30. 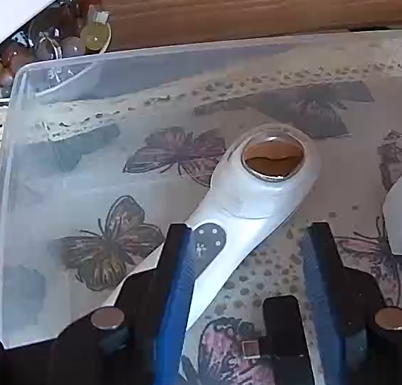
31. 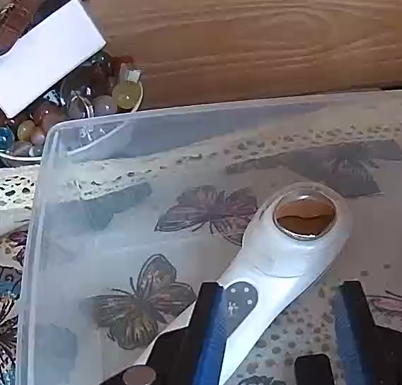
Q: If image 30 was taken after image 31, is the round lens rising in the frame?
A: Yes.
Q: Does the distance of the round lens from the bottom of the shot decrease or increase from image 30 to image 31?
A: Decrease.
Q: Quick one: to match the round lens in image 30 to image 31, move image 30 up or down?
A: Down.
